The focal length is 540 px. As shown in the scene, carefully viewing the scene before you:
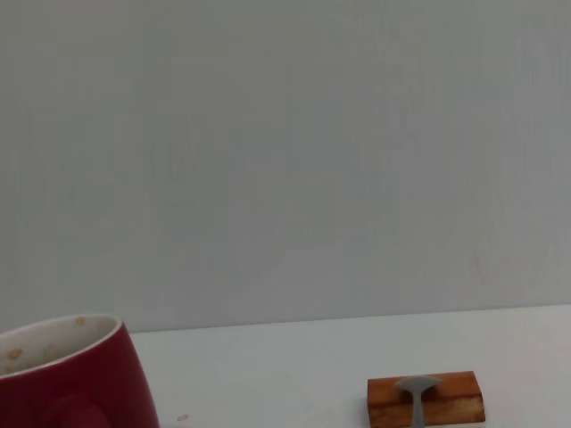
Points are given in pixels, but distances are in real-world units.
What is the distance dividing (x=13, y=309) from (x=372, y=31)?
0.44m

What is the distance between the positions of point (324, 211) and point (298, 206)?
0.91 inches

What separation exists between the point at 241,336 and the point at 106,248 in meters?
0.15

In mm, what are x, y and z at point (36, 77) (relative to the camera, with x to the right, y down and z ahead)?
(-226, -122, 482)

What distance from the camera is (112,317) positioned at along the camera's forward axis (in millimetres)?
281

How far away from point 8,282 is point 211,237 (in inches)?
8.73

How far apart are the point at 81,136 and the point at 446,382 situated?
0.37 m

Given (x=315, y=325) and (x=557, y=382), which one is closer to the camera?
(x=557, y=382)

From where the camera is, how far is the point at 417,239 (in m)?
0.46

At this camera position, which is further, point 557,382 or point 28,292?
point 28,292

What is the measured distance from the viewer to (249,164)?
47.0cm

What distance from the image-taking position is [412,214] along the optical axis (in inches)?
18.13

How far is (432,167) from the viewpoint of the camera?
0.45 meters

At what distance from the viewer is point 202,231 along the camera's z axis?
49.1cm

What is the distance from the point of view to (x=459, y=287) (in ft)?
1.53

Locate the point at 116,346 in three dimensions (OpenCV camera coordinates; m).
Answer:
(-0.081, 0.061, 0.251)

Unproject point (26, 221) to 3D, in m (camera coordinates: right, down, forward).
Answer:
(-0.254, 0.006, 0.523)

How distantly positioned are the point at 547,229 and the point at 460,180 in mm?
81

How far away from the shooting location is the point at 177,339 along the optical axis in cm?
49.4

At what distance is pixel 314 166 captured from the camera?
0.46m
